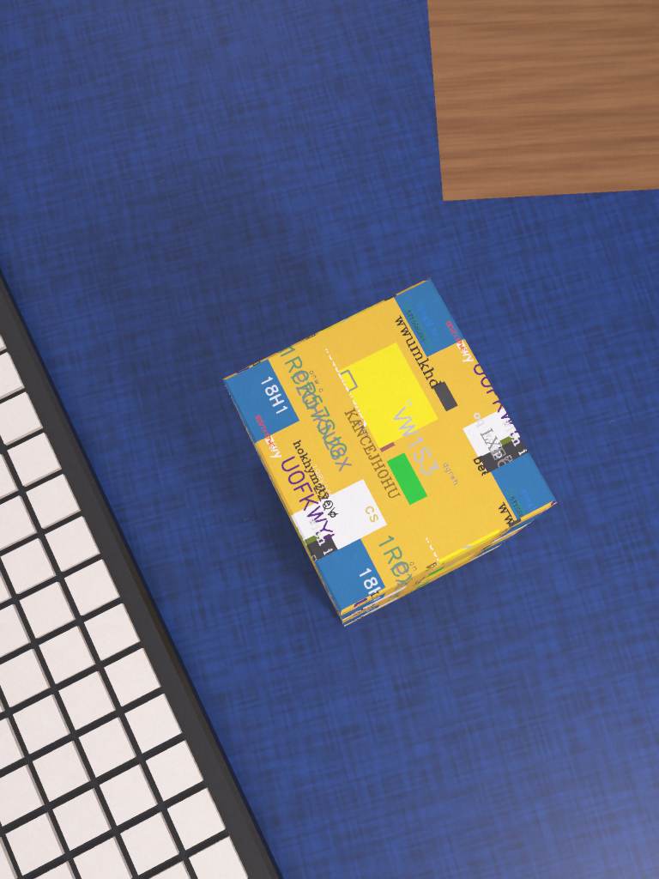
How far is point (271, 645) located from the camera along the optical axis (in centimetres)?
39.1

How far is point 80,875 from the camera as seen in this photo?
1.184 ft

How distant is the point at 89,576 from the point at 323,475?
5.59 inches

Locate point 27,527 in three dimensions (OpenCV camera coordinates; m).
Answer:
(-0.119, 0.035, 0.386)

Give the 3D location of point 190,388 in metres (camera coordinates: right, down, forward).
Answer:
(-0.058, -0.022, 0.415)

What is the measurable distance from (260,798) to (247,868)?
0.087 feet

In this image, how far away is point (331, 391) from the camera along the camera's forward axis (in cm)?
28.7

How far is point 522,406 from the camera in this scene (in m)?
0.410

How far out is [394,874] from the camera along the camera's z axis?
372 mm

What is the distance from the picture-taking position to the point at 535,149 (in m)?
0.434

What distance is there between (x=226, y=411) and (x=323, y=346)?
5.11 inches

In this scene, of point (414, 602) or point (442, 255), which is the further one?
point (442, 255)

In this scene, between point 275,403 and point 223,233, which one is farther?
point 223,233

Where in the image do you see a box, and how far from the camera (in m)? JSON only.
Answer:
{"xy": [389, 450], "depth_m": 0.283}

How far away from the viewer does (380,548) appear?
27.7 cm

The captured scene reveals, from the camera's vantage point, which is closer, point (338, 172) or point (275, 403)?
point (275, 403)

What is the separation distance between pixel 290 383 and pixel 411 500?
49 mm

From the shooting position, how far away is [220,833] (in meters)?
0.363
